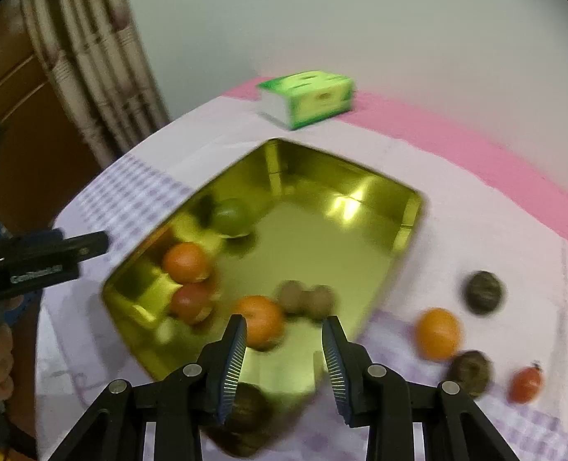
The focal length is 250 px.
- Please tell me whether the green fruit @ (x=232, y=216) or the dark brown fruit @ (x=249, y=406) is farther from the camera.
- the green fruit
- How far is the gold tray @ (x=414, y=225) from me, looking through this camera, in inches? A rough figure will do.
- 7 inches
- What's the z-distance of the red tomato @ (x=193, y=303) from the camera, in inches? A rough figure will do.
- 7 inches
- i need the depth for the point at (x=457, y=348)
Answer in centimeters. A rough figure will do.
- 13 centimeters
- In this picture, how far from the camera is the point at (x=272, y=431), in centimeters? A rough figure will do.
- 13 centimeters
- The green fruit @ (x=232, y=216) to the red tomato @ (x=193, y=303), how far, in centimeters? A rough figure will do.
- 8 centimeters
